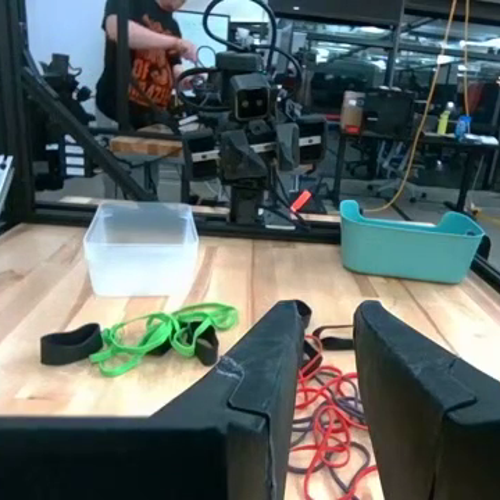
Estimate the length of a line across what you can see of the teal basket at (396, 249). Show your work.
Physical size ≈ 18.4 cm
Edges: (342, 235), (476, 251)
Size in the image = √((476 - 342)² + (251 - 235)²) = 135 px
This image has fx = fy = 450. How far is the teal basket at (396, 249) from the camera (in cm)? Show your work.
Depth = focal length × physical size / size in the image = 450 × 18.4 / 135 = 61.3 cm
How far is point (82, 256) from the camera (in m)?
0.618
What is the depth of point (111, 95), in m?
1.939
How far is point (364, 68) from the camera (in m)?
4.066
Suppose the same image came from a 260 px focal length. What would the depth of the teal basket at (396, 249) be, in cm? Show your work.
Depth = focal length × physical size / size in the image = 260 × 18.4 / 135 = 35.4 cm
